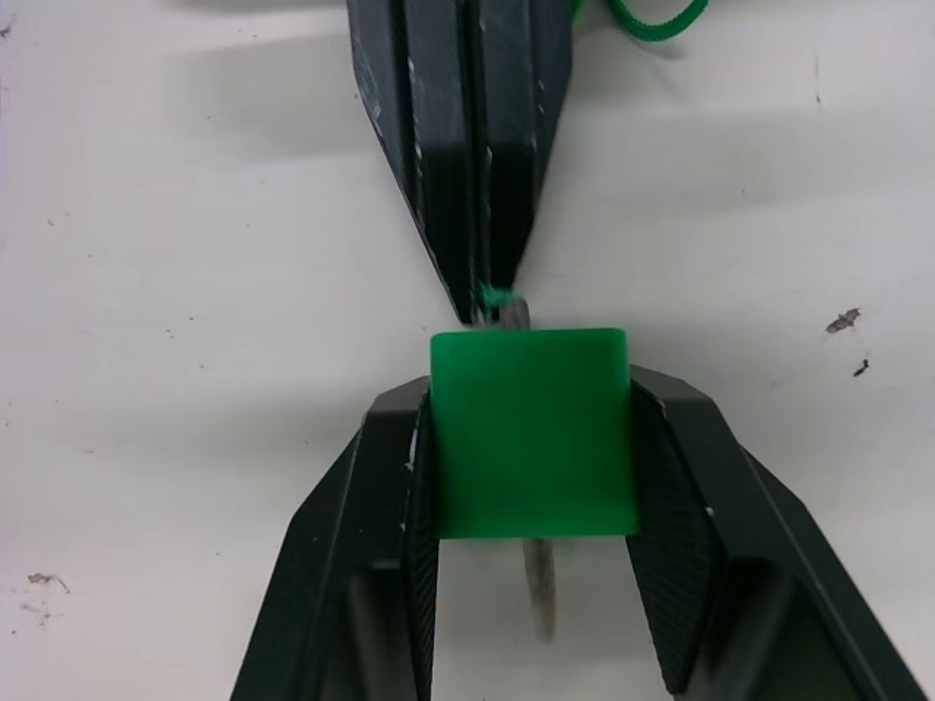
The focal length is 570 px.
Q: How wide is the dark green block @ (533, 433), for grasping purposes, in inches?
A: 1.0
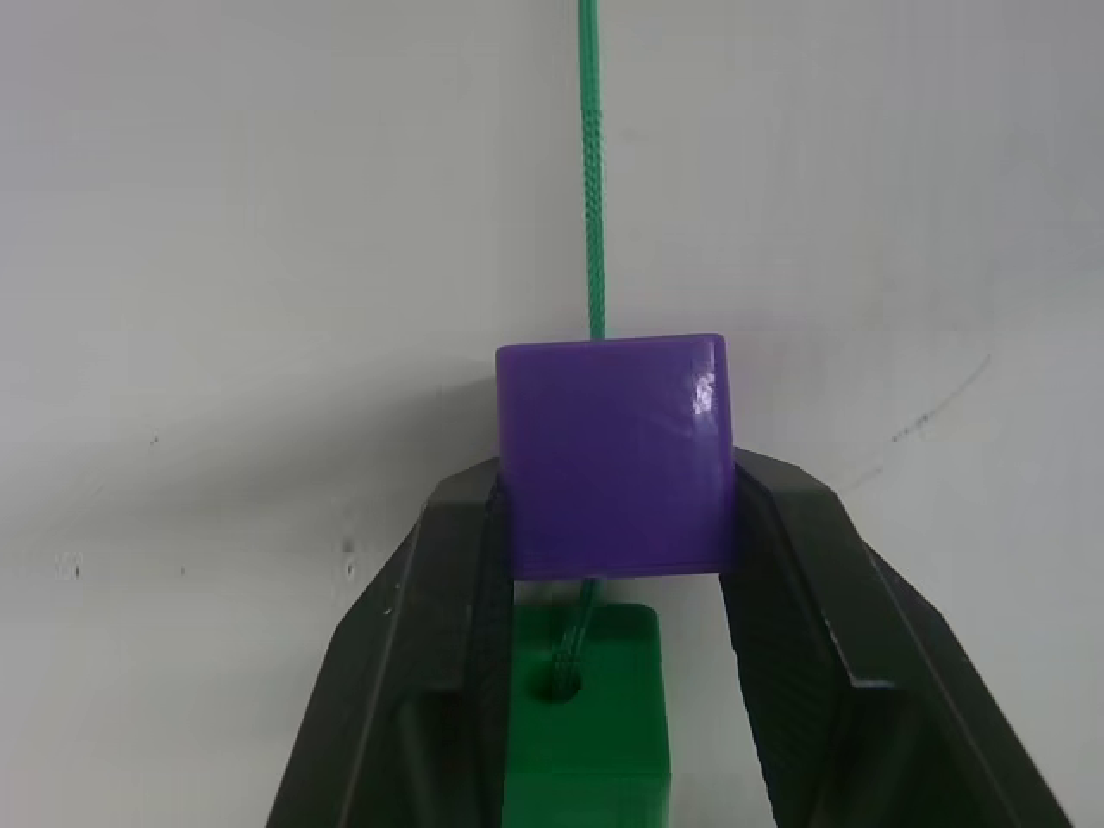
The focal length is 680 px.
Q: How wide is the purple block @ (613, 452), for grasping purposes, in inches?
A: 1.1
